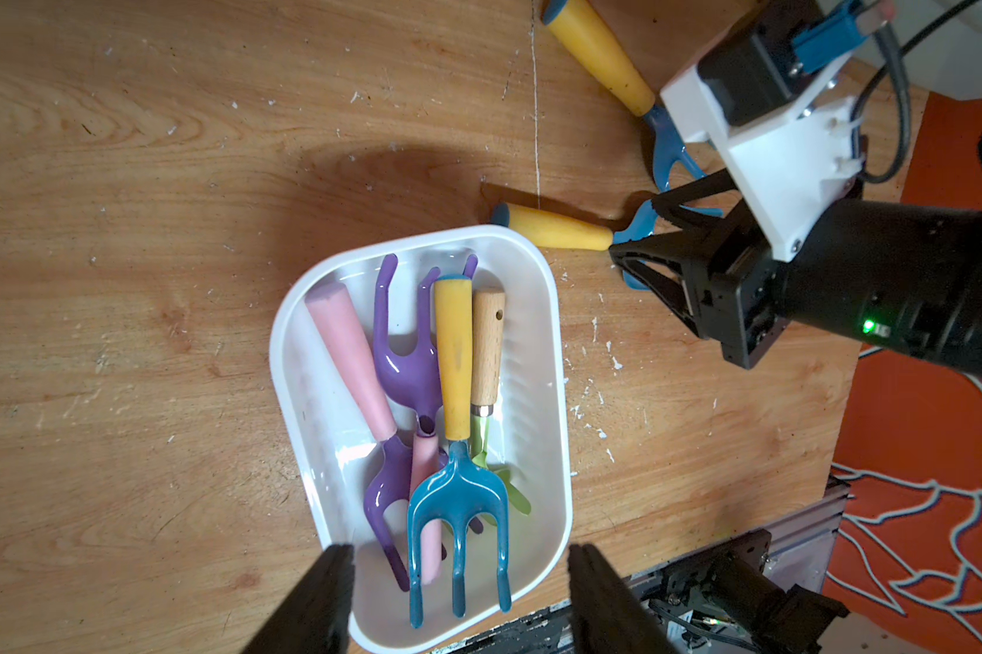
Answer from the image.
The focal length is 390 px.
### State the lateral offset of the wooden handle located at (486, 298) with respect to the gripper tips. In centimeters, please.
2.2 cm to the right.

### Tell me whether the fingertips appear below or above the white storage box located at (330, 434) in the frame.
Below.

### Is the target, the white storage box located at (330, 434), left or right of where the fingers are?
Left.

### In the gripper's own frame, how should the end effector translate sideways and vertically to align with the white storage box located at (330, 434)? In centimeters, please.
8.5 cm to the left; 8.7 cm down.

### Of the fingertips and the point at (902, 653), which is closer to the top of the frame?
The fingertips.

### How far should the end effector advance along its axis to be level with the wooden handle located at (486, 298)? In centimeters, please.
19.0 cm.

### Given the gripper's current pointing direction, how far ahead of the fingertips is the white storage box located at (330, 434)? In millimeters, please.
150 mm.

